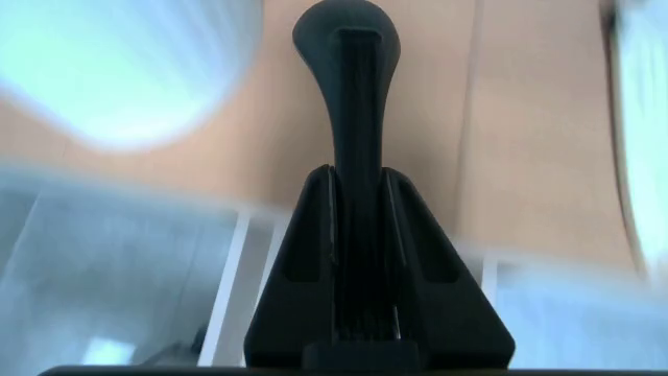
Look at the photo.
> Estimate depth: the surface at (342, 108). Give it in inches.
About 4.9 inches.
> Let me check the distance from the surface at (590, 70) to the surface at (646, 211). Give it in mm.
About 82 millimetres.
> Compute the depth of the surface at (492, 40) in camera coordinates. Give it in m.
About 0.205 metres.
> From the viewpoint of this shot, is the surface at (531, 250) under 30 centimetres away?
Yep.
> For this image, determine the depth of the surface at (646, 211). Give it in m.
About 0.164 metres.
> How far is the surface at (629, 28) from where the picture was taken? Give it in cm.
About 18.4 centimetres.
